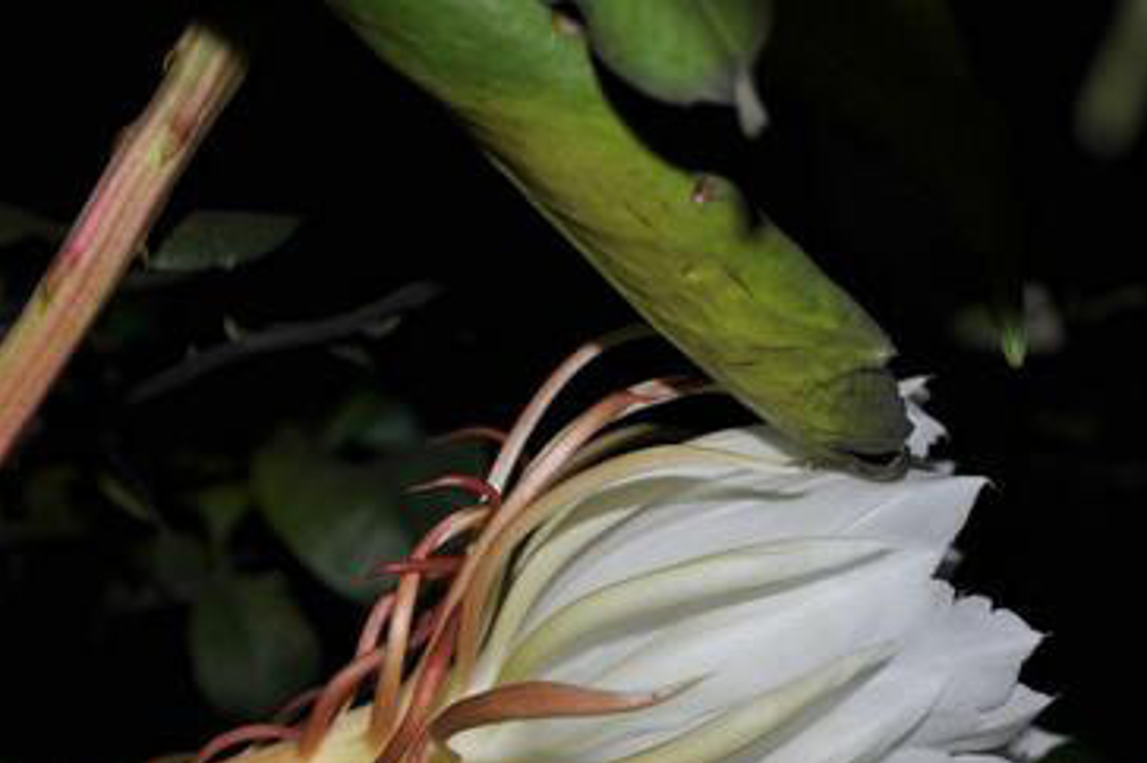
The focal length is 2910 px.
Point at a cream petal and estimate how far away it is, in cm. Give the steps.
Pixel: (729, 663)
Opposite edges: (477, 758), (937, 581)
Apparent size = sqrt((937 - 477)^2 + (758 - 581)^2) = 493 px
Physical size ≈ 7.8 cm
Distance from the camera = focal length * physical size / apparent size = 2910 * 7.8 / 493 = 46.0 cm
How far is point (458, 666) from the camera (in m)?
0.482
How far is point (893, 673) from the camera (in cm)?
45.8
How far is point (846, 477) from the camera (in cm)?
46.7
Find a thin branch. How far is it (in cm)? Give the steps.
Pixel: (285, 338)
Opposite edges: (133, 389), (439, 291)
Apparent size = sqrt((439 - 133)^2 + (389 - 291)^2) = 321 px
Physical size ≈ 6.1 cm
Distance from the camera = focal length * physical size / apparent size = 2910 * 6.1 / 321 = 55.3 cm
